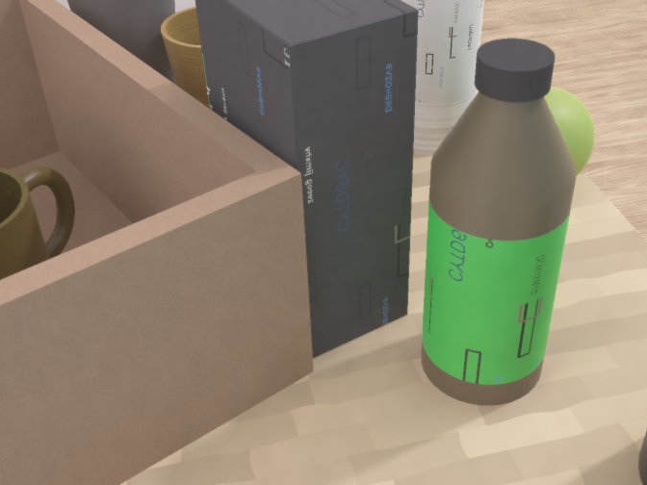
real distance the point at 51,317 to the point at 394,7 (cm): 19
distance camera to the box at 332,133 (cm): 36
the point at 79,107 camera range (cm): 52
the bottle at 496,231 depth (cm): 34
